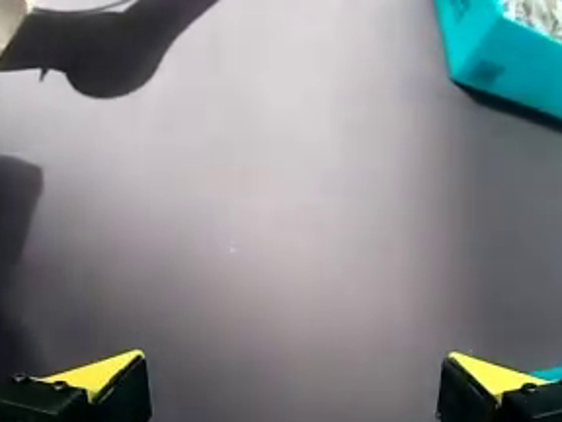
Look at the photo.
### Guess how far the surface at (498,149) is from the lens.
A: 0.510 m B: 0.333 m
A

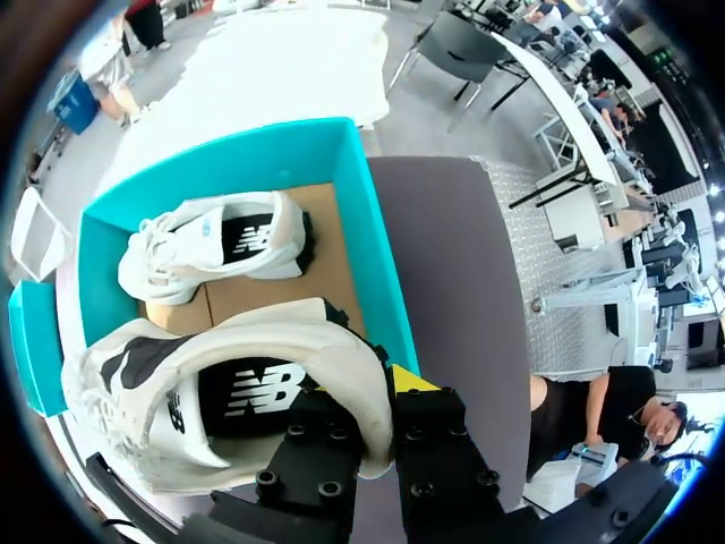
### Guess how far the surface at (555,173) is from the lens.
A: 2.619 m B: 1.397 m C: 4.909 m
B

